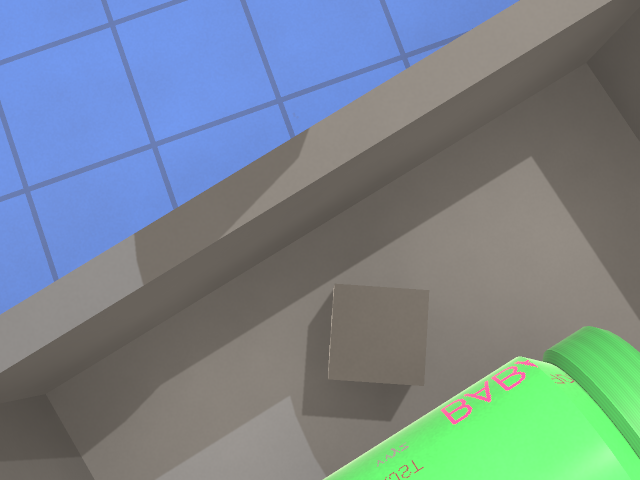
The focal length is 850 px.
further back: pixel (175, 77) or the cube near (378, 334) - pixel (175, 77)
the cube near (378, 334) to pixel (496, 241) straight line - 0.050 m
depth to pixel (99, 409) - 0.235 m
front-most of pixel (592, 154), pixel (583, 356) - pixel (583, 356)
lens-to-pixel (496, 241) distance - 0.240 m
